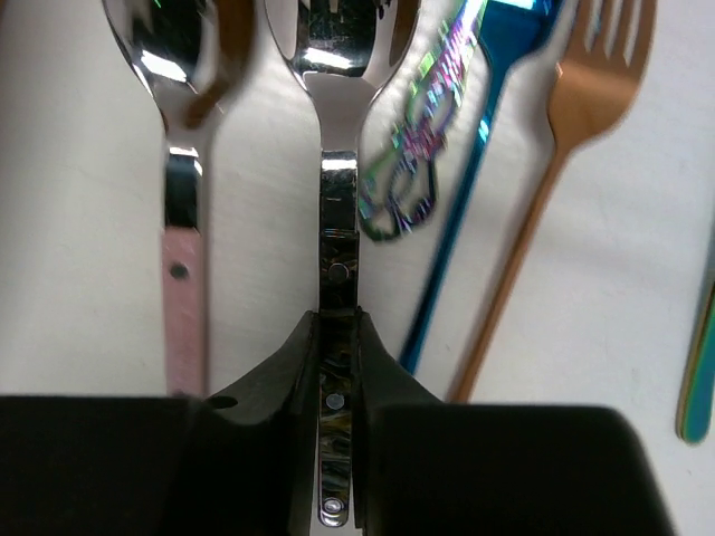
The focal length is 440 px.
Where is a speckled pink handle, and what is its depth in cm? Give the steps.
Pixel: (182, 246)
Endpoints: (163, 311), (203, 311)
Apparent size = 203 - 163 = 40 px
Actual size ~ 1.3 cm
Distance from the camera = focal length * actual size / apparent size = 440 * 1.3 / 40 = 14.3 cm
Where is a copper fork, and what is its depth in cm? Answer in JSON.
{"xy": [599, 78], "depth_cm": 12.2}
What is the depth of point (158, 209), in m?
0.14
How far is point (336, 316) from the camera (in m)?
0.14
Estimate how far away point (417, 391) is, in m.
0.08
